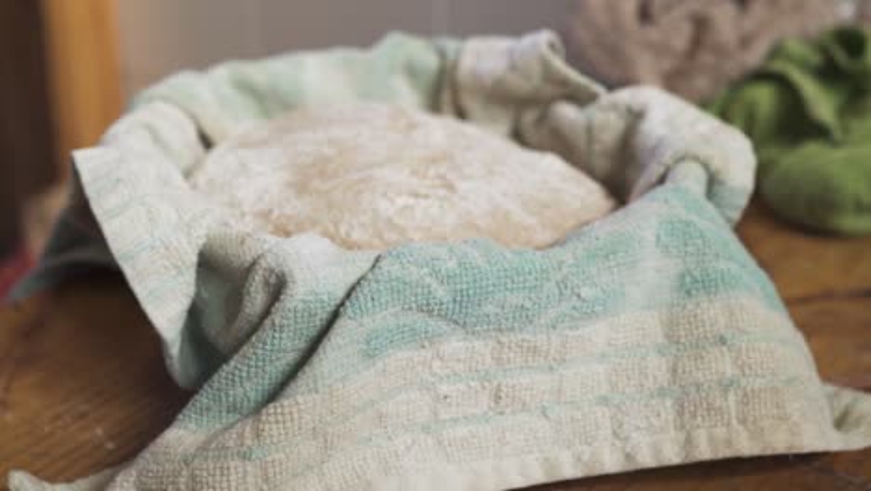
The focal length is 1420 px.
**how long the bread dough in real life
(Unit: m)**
~0.210 metres.

